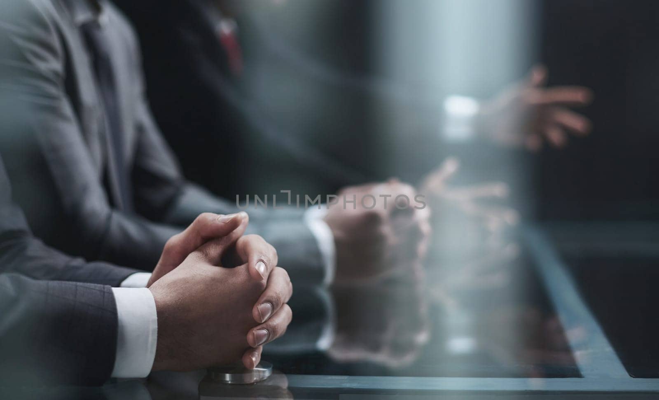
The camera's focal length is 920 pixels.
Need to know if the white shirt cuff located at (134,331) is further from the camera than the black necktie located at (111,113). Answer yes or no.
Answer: No
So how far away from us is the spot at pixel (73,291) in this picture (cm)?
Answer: About 81.9 cm
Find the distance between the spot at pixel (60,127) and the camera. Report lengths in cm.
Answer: About 98.9 cm
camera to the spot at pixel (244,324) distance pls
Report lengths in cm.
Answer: About 83.3 cm
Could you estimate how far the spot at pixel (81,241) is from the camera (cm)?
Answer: About 100.8 cm
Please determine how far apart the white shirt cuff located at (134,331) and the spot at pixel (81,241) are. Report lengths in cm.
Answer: About 22.9 cm
